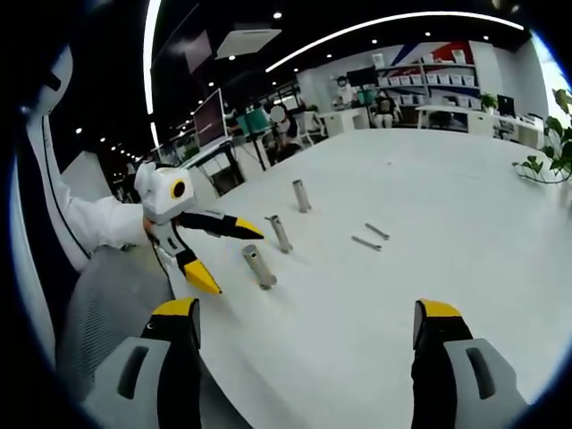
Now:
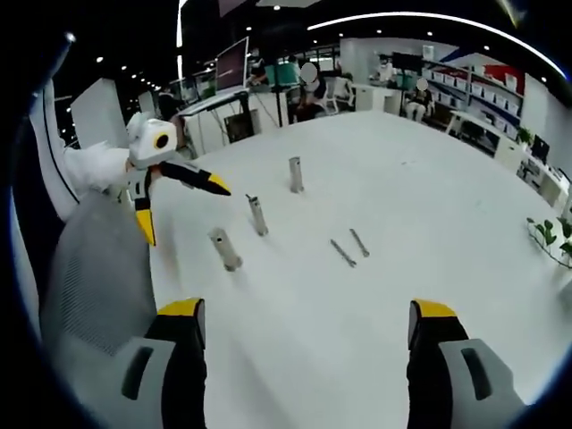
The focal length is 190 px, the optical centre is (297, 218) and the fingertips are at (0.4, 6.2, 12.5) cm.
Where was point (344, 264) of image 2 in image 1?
[370, 251]
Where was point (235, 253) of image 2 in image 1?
[269, 271]
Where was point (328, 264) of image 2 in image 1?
[355, 256]
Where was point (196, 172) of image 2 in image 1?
[220, 218]
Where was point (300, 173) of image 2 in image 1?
[305, 193]
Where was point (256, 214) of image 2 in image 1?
[278, 233]
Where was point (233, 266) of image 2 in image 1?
[269, 285]
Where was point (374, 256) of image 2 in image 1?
[393, 238]
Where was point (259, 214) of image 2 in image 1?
[281, 231]
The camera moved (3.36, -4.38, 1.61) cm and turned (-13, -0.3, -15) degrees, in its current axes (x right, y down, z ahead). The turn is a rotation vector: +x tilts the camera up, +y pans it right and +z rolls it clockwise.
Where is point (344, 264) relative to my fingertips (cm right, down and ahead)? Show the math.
In image 1: (370, 251)
Lens distortion: small
Corrected for the turn = (370, 251) rotated by (13, 0.3, 15) degrees = (364, 226)
Disparity in y = 226 - 264 = -38 px
Pixels from centre = 226 - 218 = 8 px
Depth = (focal length × move down - pixels from centre × move ahead) / disparity = (190 × (-4.38) - 8 × 1.61) / (-38) = (-832.2 - 12.88) / (-38) = -845.08 / (-38) = 22.2 cm
Right of the camera ≈ 5.7 cm
Down from the camera ≈ 5.5 cm
Offset = (right, down, depth) - fingertips = (5.7, 5.5, 22.2) - (0.4, 6.2, 12.5) = (5.3, -0.7, 9.7) cm
Would the fingertips close on that exact spot? no
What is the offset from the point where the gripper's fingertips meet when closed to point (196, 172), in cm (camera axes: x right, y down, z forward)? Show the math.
In image 1: (220, 218)
Lens distortion: too large to triangulate
Estimated depth ≈ 27.5 cm
Right of the camera ≈ -16.7 cm
Down from the camera ≈ -7.7 cm
Offset = (right, down, depth) - fingertips = (-16.7, -7.7, 27.5) - (0.4, 6.2, 12.5) = (-17.1, -13.9, 15.0) cm
Would the fingertips close on that exact spot? no
